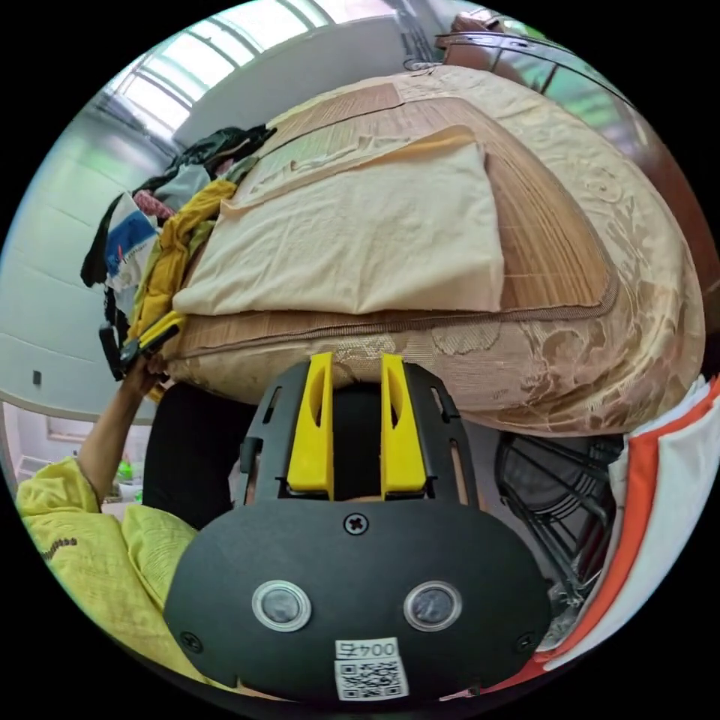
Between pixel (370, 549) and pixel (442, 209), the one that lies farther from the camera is pixel (442, 209).
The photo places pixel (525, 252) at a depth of 18.3 cm.
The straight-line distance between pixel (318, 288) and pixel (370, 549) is 27.3 cm.
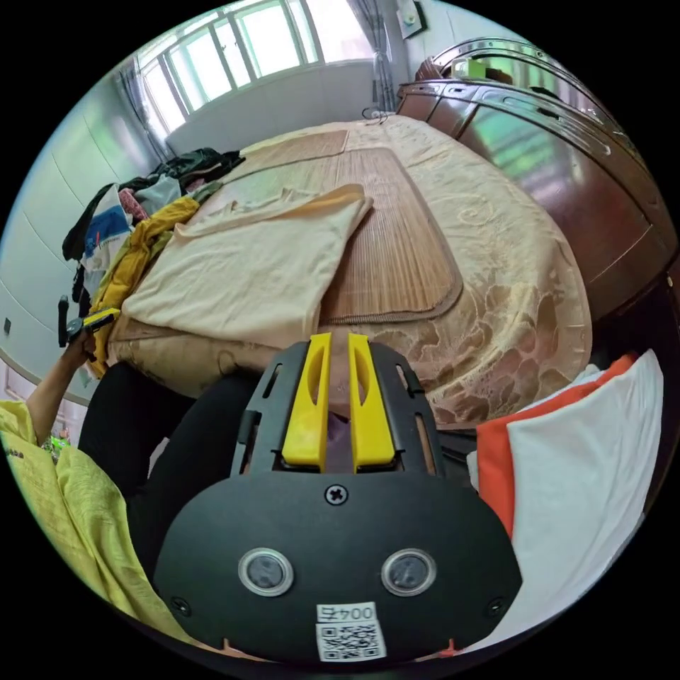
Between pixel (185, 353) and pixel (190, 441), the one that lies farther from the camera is pixel (185, 353).
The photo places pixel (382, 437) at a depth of 6.5 cm.
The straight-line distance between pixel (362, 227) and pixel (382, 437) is 40.3 cm.
